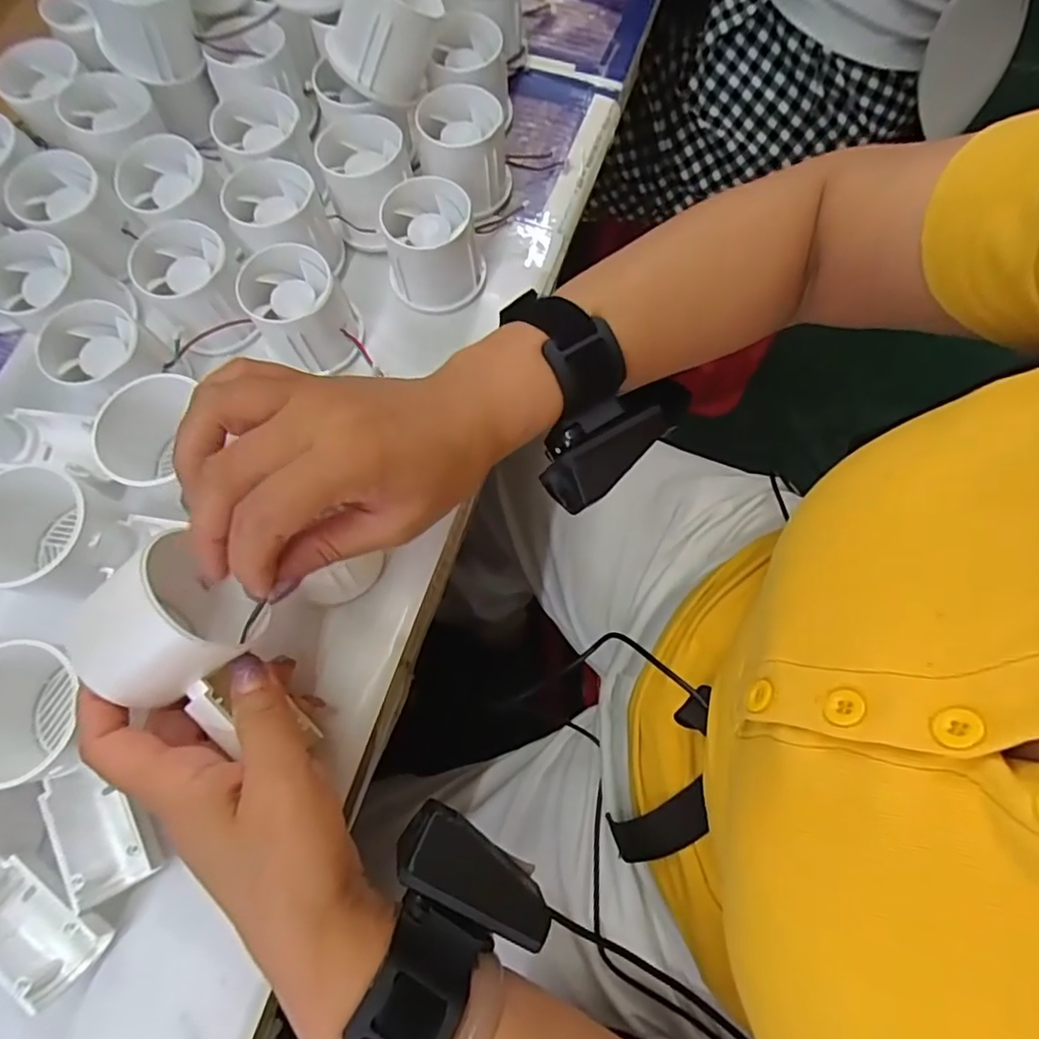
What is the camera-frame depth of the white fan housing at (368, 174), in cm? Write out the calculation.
Edge pixels: (339, 116), (384, 251)
Physical size across the view: about 8.5 cm
Size in the image = sqrt((384 - 339)^2 + (251 - 116)^2) = 142 px
Focal length: about 590 px
Distance = focal length * physical size / size in the image = 590 * 8.5 / 142 = 35.3 cm
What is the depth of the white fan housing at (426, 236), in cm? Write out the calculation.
Edge pixels: (434, 176), (434, 314)
Physical size across the view: about 8.1 cm
Size in the image = 314 - 176 = 138 px
Distance = focal length * physical size / size in the image = 590 * 8.1 / 138 = 34.6 cm
